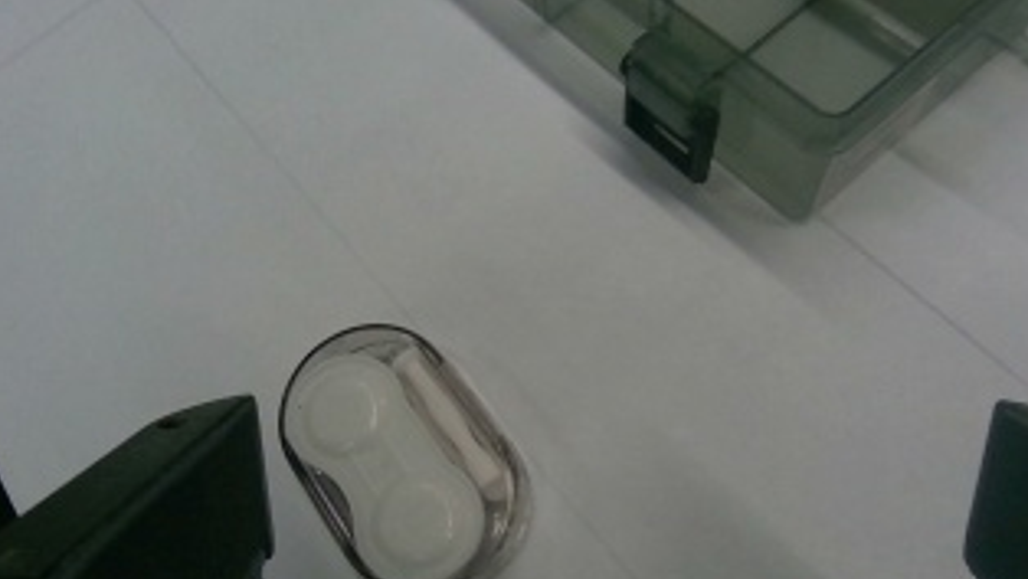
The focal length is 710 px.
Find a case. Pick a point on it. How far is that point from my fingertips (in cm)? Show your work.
Where the fingertips would meet: pixel (605, 426), depth ~ 11.2 cm
Case: pixel (404, 462), depth ~ 15.2 cm
Forward = object depth - fingertip depth = 15.2 - 11.2 = 4.0 cm
Right of the fingertips ~ -4.0 cm
Down from the fingertips ~ 1.0 cm
Distance = sqrt(forward**2 + right**2 + down**2) = sqrt(4.0**2 + (-4.0)**2 + 1.0**2) = 5.7 cm
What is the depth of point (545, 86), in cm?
20.0
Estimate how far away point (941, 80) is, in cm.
15.3
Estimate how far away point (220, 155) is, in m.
0.21
